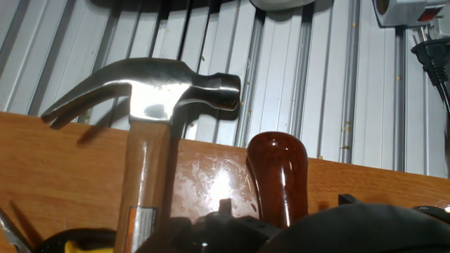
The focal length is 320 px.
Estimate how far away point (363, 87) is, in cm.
29.1
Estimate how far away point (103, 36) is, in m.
0.301
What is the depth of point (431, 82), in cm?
29.2
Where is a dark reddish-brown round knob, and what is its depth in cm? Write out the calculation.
Pixel: (277, 157)
Opposite edges: (255, 180), (307, 179)
Apparent size = sqrt((307 - 255)**2 + (180 - 179)**2) = 52 px
True size ~ 3.5 cm
Depth = focal length * true size / apparent size = 320 * 3.5 / 52 = 21.5 cm
